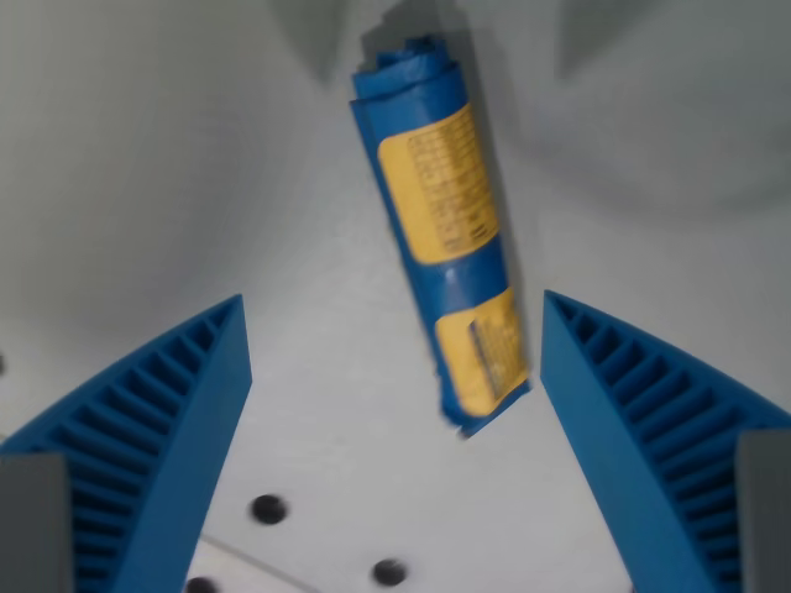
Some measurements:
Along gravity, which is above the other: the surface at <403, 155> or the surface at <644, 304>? the surface at <403, 155>
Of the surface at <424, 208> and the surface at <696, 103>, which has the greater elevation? the surface at <424, 208>
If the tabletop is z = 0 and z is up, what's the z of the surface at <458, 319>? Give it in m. around 0.027 m
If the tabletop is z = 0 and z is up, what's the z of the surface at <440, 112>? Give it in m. around 0.028 m
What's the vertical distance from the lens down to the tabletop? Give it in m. around 0.279 m
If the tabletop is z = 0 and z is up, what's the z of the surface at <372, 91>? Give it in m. around 0.021 m
